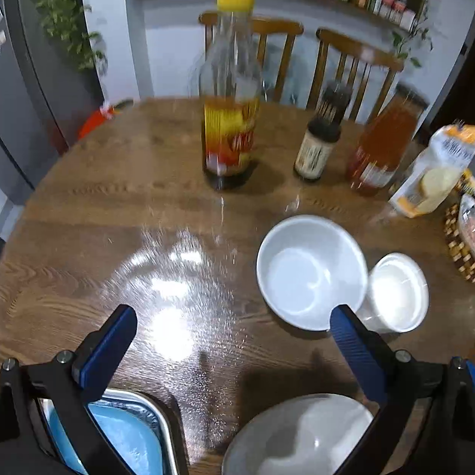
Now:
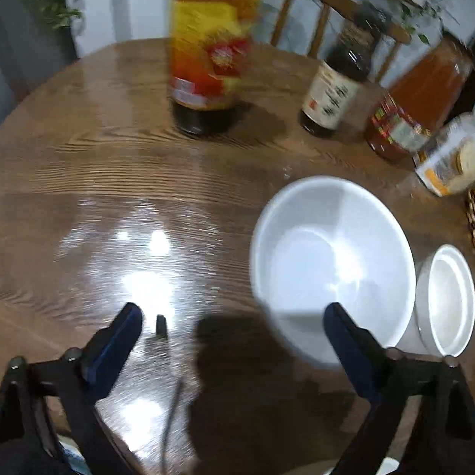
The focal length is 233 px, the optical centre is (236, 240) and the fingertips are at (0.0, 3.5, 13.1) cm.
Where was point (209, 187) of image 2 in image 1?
[230, 224]
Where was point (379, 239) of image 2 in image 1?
[341, 255]
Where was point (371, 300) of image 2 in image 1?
[336, 296]
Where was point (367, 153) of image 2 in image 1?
[345, 191]
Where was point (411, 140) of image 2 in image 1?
[381, 177]
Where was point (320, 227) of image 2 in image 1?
[302, 249]
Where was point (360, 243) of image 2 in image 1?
[329, 259]
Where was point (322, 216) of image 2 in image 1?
[302, 242]
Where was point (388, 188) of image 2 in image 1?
[363, 217]
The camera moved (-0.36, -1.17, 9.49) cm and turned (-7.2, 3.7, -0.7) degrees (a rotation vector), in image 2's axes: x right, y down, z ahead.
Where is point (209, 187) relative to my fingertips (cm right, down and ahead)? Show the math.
Same point in image 1: (230, 224)
Lens distortion: small
With the camera's turn undone = (230, 224) rotated by (7.2, -3.7, 0.7) degrees = (215, 194)
Shift in y = 194 - 187 = 7 px, too small to triangulate
Depth by eye ≈ 17.9 cm
Right of the camera ≈ -2.2 cm
Down from the camera ≈ -4.2 cm
From the fingertips = (right, down, depth) - fingertips = (-2.2, -4.2, 17.9) - (0.0, 3.5, 13.1) = (-2.2, -7.7, 4.8) cm
Would closing now pinch that exact spot? no
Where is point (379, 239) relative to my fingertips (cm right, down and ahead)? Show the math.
Same point in image 1: (341, 255)
Lens distortion: too large to triangulate
Depth by eye ≈ 14.5 cm
Right of the camera ≈ 10.2 cm
Down from the camera ≈ -0.1 cm
From the fingertips = (right, down, depth) - fingertips = (10.2, -0.1, 14.5) - (0.0, 3.5, 13.1) = (10.2, -3.6, 1.4) cm
Would closing now pinch that exact spot? no
